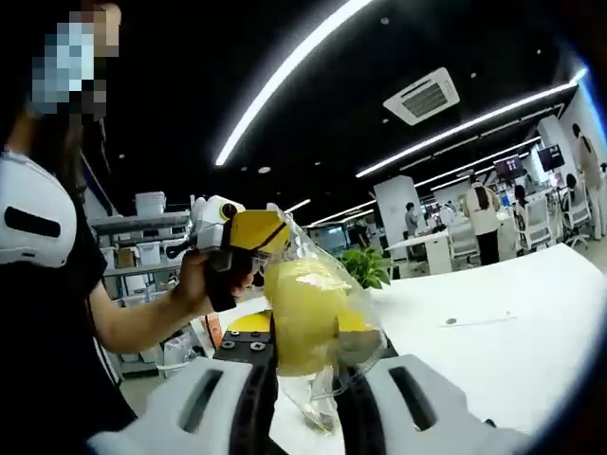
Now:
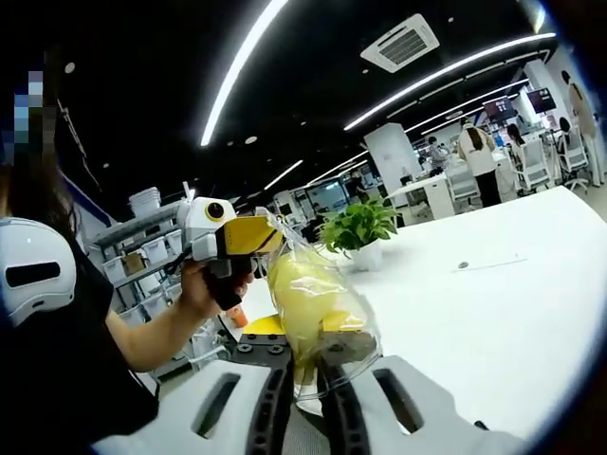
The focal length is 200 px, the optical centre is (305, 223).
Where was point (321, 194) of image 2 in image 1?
[322, 237]
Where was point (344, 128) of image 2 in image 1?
[356, 175]
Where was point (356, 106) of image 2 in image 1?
[371, 154]
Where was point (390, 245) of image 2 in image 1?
[381, 295]
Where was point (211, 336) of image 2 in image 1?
[184, 349]
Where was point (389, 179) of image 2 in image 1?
[392, 231]
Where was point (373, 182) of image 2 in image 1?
[376, 232]
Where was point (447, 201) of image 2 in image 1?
[446, 258]
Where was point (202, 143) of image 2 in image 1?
[217, 163]
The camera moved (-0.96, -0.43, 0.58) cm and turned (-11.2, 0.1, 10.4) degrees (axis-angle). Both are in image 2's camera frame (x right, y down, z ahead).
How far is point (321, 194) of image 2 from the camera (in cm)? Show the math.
In image 1: (322, 237)
Lens distortion: small
Without the rotation = (322, 237) rotated by (11.2, -0.1, -10.4) degrees = (320, 195)
Shift in x = 320 - 321 = -1 px, too small to triangulate
Depth: about 568.5 cm
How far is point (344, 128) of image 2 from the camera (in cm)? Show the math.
In image 1: (356, 175)
Lens distortion: too large to triangulate
Depth: about 432.5 cm
